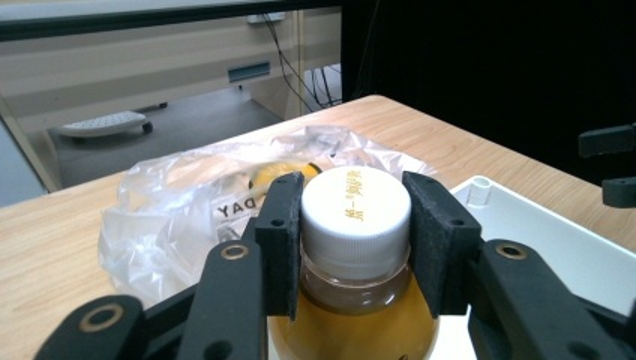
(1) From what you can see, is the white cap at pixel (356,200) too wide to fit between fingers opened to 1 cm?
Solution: Yep.
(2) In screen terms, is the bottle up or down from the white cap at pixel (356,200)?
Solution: down
